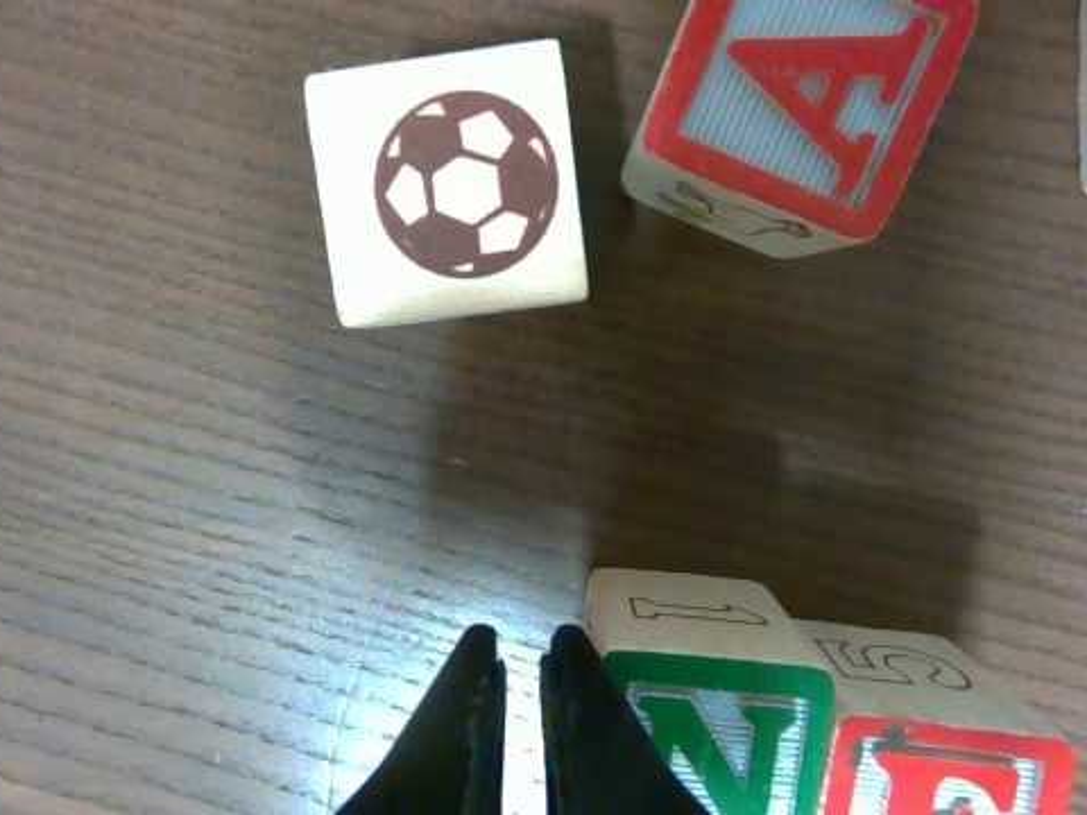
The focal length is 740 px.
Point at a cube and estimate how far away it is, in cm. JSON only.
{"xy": [435, 127], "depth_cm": 8.4}
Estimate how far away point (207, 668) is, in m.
0.126
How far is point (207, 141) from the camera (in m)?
0.115
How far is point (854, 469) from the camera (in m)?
0.117
